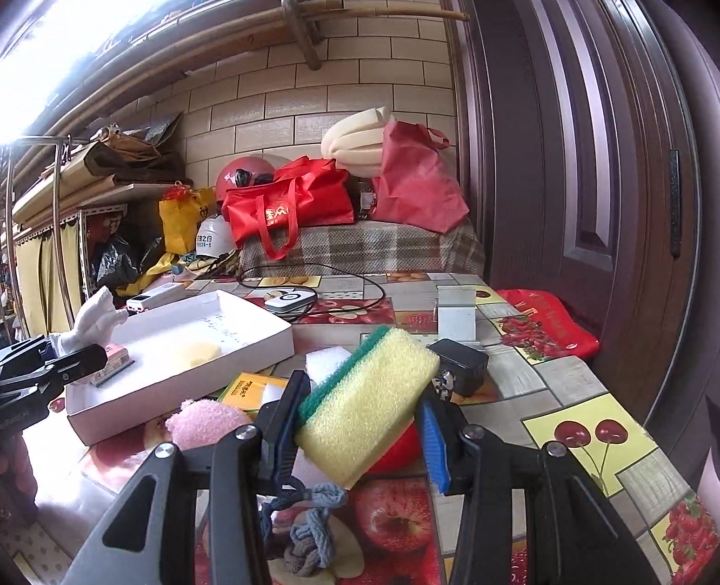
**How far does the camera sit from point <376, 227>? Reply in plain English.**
It's roughly 79.2 cm from the lens.

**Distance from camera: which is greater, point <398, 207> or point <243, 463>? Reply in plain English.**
Point <398, 207> is more distant.

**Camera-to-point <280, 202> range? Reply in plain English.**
Roughly 78.2 cm.

